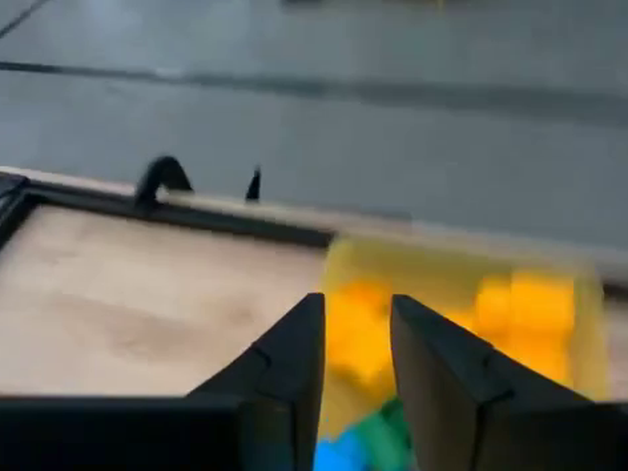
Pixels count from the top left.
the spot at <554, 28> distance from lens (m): 2.00
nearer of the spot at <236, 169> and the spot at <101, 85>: spot at <236, 169>
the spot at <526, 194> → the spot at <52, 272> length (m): 1.43
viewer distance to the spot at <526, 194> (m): 1.46
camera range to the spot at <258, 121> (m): 1.91
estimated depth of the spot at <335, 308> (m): 0.31
